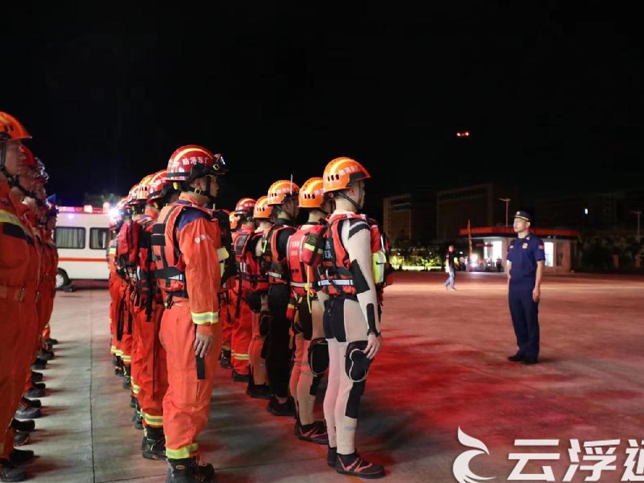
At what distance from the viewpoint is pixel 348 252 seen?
12.9ft

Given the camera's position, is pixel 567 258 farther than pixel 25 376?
Yes

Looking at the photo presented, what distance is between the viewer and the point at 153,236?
4008 millimetres

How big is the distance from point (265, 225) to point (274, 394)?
269 cm

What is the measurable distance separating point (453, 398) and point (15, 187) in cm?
500

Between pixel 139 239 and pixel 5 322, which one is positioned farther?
pixel 139 239

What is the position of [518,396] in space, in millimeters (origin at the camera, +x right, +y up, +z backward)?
(2240, -1774, -6245)

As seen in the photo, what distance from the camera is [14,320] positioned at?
3.22 metres

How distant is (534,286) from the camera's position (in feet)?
26.7

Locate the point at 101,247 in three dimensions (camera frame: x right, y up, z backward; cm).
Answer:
(-890, -24, -2146)

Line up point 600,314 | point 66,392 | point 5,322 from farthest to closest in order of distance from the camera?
1. point 600,314
2. point 66,392
3. point 5,322

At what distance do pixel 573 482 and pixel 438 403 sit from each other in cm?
209

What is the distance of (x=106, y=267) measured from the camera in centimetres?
2160

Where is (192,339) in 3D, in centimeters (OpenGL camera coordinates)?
(-89, -67, -364)

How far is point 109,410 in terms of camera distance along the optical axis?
565 cm

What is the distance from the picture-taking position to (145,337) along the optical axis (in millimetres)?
4629

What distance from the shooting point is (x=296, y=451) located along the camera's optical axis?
4497 millimetres

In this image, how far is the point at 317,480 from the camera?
3910mm

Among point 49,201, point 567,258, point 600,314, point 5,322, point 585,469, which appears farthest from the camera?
point 567,258

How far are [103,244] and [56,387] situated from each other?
52.3ft

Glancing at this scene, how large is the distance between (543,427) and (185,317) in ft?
11.7

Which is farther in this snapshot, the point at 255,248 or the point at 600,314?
the point at 600,314

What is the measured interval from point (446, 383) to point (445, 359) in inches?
58.5
